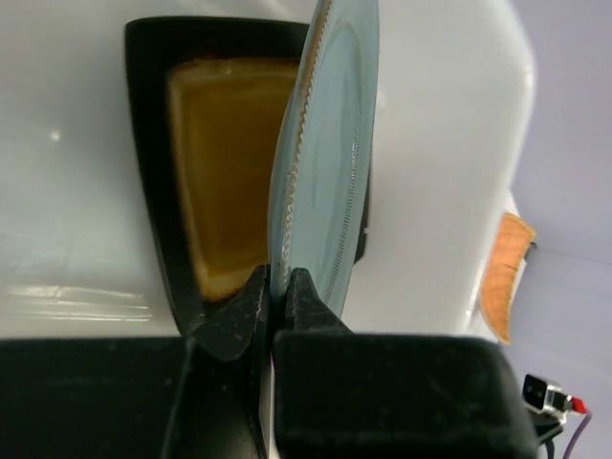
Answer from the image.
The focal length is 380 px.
the camera and the square plate at (225, 172) less than 12 centimeters apart? (Y/N)
N.
the camera and the bin at (449, 143) less than 79 centimeters apart? (Y/N)
Y.
the camera and the point at (176, 308) less than 10 centimeters apart? (Y/N)
N.
the camera and the point at (230, 185) less than 14 centimeters apart? (Y/N)
N.
